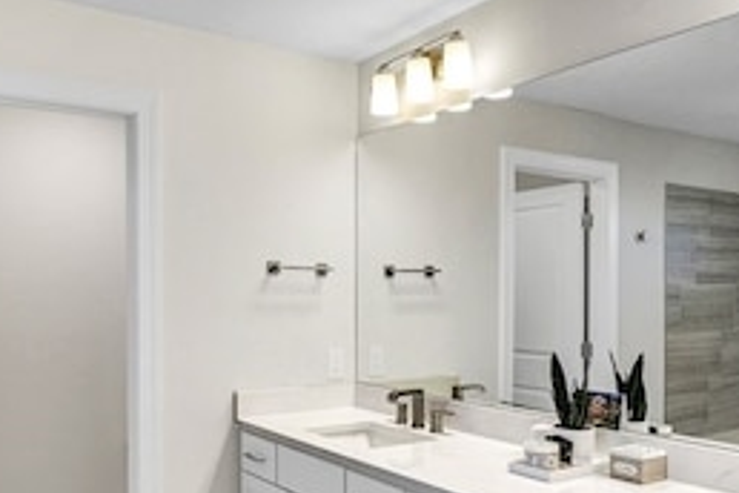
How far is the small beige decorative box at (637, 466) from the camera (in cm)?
205.5
